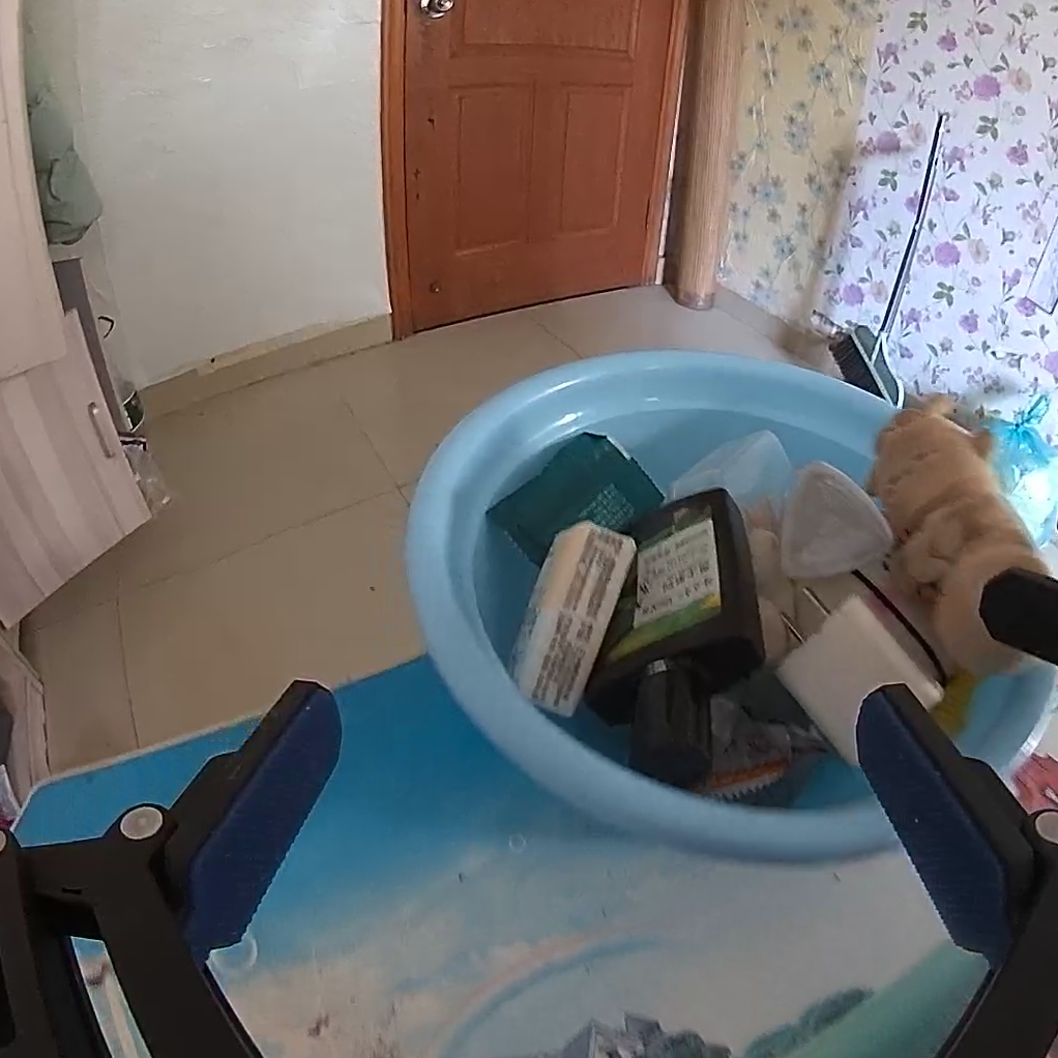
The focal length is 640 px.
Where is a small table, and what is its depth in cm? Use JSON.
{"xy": [488, 931], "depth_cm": 19.1}
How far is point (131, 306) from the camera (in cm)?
112.9
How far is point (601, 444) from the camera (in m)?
0.307
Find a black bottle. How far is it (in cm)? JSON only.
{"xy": [686, 590], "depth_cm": 21.1}
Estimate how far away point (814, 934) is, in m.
0.193
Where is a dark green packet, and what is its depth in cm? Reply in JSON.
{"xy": [570, 497], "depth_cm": 28.1}
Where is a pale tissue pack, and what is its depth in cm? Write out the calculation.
Pixel: (570, 616)
Edges: (529, 601), (606, 630)
Size in pixels = sqrt((606 - 529)^2 + (630 - 601)^2) = 82 px
True size ≈ 2.8 cm
Depth = focal length * true size / size in pixels = 640 * 2.8 / 82 = 21.9 cm
